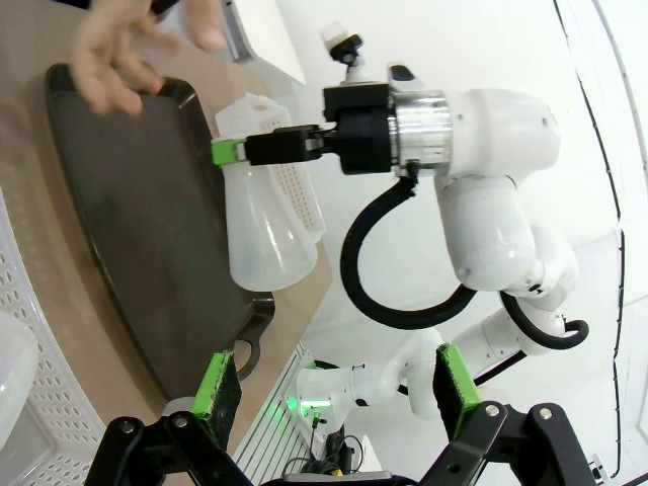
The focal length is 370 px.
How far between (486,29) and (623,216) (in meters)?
1.031

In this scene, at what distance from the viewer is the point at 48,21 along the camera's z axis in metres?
0.264

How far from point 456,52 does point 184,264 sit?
1415 mm

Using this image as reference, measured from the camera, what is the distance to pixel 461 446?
0.257 feet

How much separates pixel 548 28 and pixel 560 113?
0.382 metres

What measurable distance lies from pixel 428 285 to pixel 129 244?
5.080ft

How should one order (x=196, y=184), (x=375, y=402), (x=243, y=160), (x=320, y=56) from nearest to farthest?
(x=243, y=160)
(x=196, y=184)
(x=375, y=402)
(x=320, y=56)

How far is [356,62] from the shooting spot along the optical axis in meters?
0.312

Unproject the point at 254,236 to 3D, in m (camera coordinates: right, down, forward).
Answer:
(-0.070, -0.012, 0.367)

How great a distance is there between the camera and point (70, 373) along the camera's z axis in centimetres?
17.8

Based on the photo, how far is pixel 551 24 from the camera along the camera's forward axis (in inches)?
45.05

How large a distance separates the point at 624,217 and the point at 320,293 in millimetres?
1454

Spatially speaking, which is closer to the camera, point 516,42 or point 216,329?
point 216,329

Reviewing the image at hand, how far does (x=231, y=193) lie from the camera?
36.1 cm

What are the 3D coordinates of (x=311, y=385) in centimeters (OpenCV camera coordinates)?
(-3.5, 38.7, 98.7)

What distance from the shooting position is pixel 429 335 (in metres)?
0.951

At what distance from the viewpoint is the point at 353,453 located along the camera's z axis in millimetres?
1189

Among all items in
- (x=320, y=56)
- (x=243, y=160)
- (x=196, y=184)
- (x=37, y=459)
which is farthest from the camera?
(x=320, y=56)

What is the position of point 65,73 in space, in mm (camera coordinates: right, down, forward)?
(-259, -175, 273)

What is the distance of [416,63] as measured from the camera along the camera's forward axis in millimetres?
1377

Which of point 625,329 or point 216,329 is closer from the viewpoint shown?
point 216,329

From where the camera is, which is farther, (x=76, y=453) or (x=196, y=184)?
(x=196, y=184)

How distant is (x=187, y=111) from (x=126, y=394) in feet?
1.314
